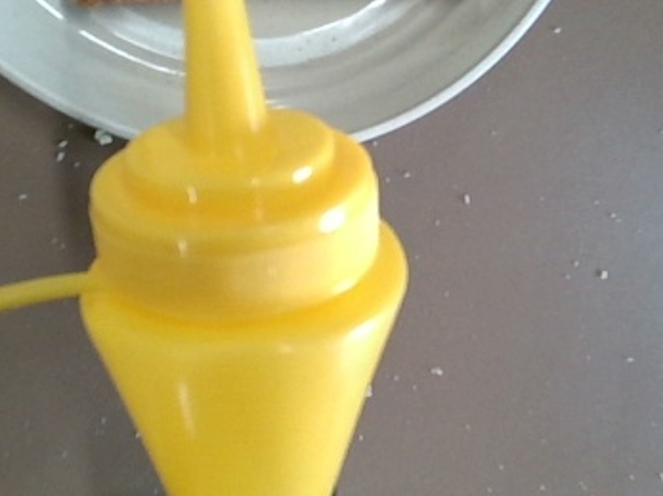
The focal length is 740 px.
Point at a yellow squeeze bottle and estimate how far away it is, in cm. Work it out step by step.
Position in the image: (249, 269)
Endpoints: (94, 263), (380, 347)
Size in pixels = √((380 − 94)² + (347 − 263)²) = 298 px
Physical size ≈ 3.9 cm
Distance from the camera = focal length × physical size / size in pixels = 740 × 3.9 / 298 = 9.7 cm
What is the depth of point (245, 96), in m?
0.097
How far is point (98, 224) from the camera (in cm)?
9.4
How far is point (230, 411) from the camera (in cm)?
9.3
